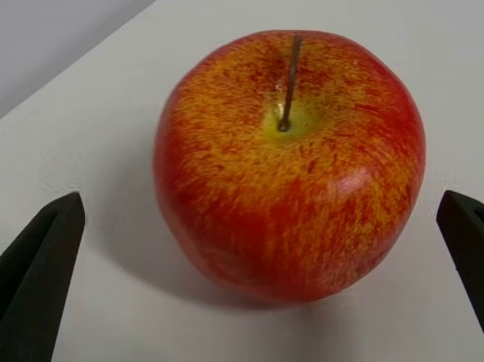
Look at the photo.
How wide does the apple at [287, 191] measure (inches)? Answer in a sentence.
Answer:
The width of the apple at [287, 191] is 2.9 inches.
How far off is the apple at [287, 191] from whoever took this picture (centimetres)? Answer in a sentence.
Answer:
The camera is separated from the apple at [287, 191] by 11.4 centimetres.
